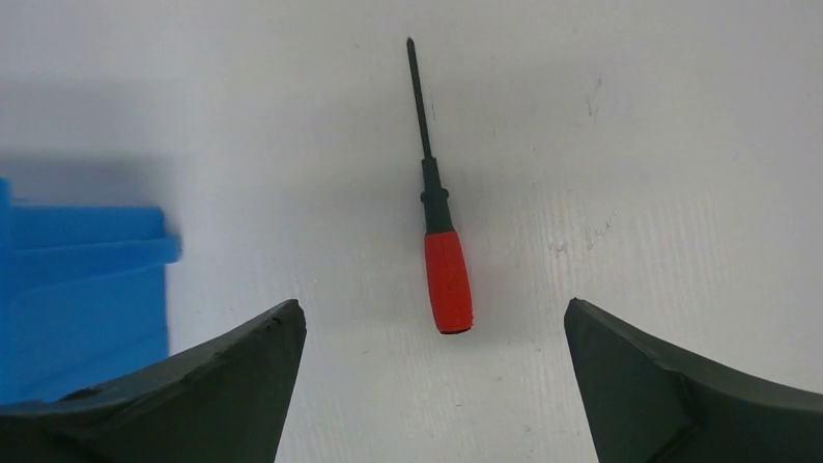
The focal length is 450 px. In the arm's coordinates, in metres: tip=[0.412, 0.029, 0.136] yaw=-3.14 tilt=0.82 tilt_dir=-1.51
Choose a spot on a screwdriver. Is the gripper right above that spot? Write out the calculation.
Screwdriver: pixel (444, 254)
Spot straight below the gripper: (450, 274)
Gap right in the picture ≈ -0.004 m
Gap up in the picture ≈ 0.010 m
Picture right, in the arm's axes = (cos(yaw), sin(yaw)) = (cos(-3.14), sin(-3.14)) = (-1.000, -0.002)
Picture up, in the arm's axes = (-sin(yaw), cos(yaw)) = (0.002, -1.000)
Move = gap right · picture right + gap up · picture up = -0.004 · (-1.000, -0.002) + 0.010 · (0.002, -1.000) = (0.004, -0.010) m
New position = tip + move = (0.412, 0.029) + (0.004, -0.010) = (0.416, 0.019) m
Distance to move = √(0.004² + (-0.010)²) = 0.011 m
Lined up (within 0.02 m)? 0.011 < 0.02, so yes
